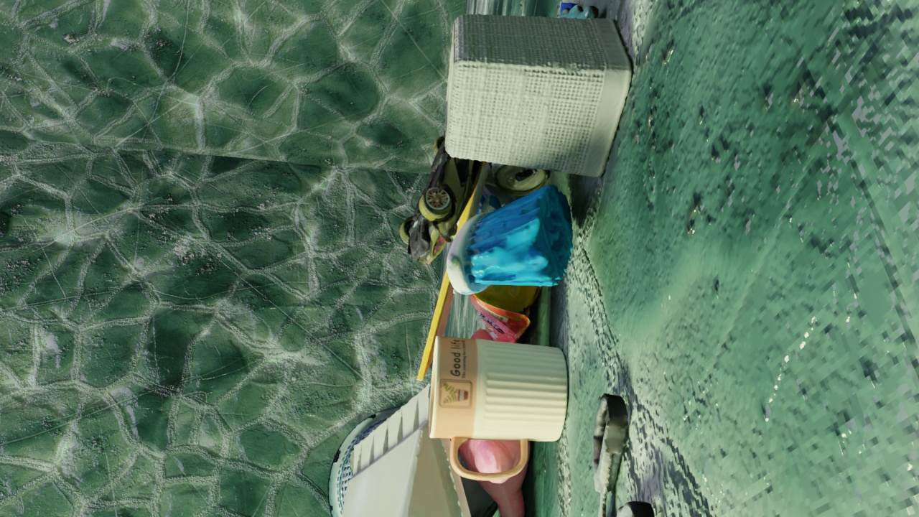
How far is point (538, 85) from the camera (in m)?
0.427
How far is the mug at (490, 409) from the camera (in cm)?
54.6
